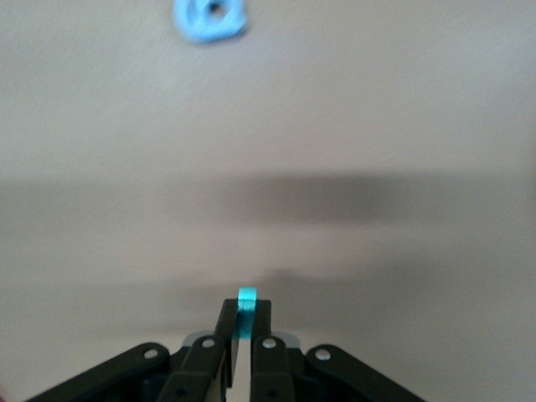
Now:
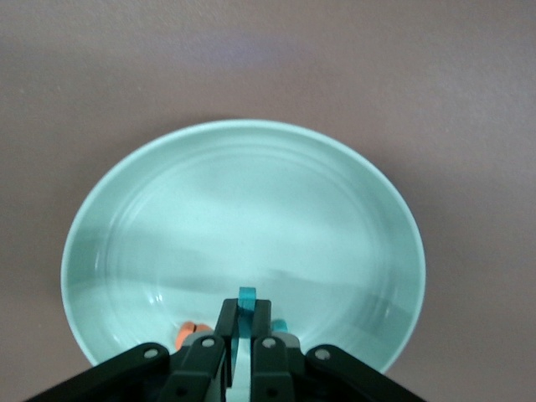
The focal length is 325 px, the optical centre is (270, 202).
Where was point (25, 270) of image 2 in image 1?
[508, 193]
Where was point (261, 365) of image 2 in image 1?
on the gripper
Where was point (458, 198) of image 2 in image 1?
out of view
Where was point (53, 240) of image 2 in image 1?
out of view
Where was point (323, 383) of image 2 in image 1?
on the gripper
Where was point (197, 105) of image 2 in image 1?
out of view
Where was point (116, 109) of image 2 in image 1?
out of view
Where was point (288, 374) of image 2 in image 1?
on the gripper
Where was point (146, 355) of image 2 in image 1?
on the gripper
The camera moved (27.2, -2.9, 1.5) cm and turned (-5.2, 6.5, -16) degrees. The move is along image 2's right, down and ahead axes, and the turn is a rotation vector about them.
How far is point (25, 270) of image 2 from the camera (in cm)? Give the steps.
Same point in image 1: (508, 193)
Lens distortion: small
Without the rotation = (508, 193) rotated by (5.2, -6.5, 16) degrees = (453, 222)
Parallax in x = 453 - 25 = 428 px
Pixels from centre = 453 - 270 = 183 px
Depth = (focal length * move right - pixels from centre * move ahead) / parallax = (325 * 27.2 - 183 * 1.5) / 428 = (8840 - 274.5) / 428 = 8565.5 / 428 = 20.0 cm
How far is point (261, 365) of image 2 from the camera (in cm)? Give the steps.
Same point in image 1: it moves with the camera, so can't triangulate
Depth: about 10.5 cm
